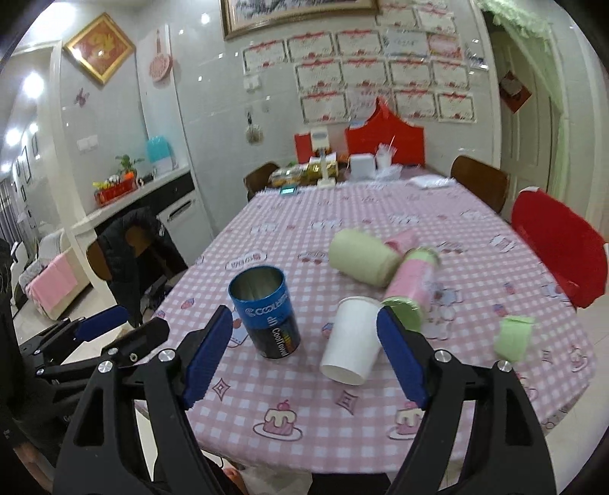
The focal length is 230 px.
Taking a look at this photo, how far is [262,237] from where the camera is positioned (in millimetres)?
607

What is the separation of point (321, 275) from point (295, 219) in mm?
282

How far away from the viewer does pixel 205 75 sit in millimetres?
1135

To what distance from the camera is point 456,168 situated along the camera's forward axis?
93.6 cm

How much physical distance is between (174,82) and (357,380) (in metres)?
1.887

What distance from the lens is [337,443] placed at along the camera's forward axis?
18.2 centimetres

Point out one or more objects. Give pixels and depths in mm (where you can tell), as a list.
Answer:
- white paper cup (352, 341): 236 mm
- blue tin can (267, 310): 243 mm
- red bag (385, 141)
- small green cup (512, 339)
- pink checked tablecloth (305, 400): 234 mm
- pale green cup (364, 259): 362 mm

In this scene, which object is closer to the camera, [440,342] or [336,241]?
[440,342]

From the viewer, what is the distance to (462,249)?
42.4 centimetres

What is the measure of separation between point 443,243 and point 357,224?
0.223 meters

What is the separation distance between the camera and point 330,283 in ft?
1.364

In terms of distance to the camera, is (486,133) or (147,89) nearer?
(486,133)

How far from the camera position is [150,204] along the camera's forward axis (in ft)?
3.727

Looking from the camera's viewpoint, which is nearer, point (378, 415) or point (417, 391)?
point (417, 391)

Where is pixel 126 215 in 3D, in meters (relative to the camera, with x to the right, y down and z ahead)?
(-0.847, -0.160, 0.882)

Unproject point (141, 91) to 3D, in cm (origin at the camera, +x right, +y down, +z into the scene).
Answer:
(-123.2, -119.9, 116.2)

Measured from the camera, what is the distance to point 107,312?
148mm

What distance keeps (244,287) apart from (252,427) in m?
0.172
